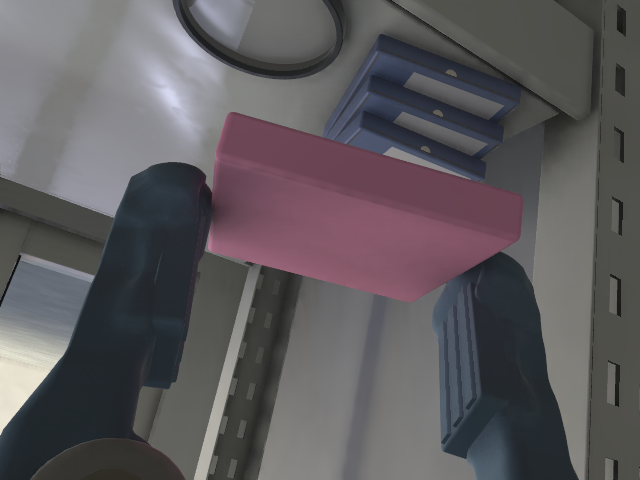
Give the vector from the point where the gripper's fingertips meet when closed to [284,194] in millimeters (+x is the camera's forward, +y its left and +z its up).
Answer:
(-26, 8, 10)

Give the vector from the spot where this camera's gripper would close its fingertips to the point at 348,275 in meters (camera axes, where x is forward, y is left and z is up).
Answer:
(0.009, -0.004, -0.005)

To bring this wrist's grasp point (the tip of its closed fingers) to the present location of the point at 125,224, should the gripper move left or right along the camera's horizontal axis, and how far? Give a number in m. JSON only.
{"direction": "left", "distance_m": 0.035}

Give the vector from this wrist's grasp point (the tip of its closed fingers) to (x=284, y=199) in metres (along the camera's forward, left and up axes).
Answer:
(-0.024, 0.008, 0.010)

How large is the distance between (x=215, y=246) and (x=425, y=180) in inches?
2.21

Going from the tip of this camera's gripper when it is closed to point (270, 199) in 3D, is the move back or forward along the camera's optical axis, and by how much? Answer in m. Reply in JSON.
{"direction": "back", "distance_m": 0.023}

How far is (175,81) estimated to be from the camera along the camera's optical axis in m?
0.34

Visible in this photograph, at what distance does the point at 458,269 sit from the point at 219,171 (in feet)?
0.17

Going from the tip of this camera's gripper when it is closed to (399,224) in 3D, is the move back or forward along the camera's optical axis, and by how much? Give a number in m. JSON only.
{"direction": "back", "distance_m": 0.024}

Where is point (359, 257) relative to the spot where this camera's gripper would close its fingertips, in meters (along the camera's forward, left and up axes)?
(-0.004, -0.006, -0.001)

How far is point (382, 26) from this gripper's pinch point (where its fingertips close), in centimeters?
17.4

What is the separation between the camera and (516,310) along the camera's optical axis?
11.1 centimetres

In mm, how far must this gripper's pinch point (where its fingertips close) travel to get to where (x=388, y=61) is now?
170

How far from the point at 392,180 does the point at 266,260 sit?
0.05 meters

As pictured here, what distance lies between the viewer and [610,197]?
0.911 ft

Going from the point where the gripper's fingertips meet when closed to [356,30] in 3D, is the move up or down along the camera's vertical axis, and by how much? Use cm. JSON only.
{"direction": "up", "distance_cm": 10.0}

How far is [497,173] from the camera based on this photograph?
23.70 inches

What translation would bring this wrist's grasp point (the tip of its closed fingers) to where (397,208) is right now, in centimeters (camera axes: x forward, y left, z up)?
(-2.9, -1.0, 0.8)

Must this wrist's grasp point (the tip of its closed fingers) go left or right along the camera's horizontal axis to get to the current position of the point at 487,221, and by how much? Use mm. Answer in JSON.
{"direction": "right", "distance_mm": 26}

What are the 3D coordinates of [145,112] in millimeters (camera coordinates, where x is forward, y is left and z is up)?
(379, 114, 83)
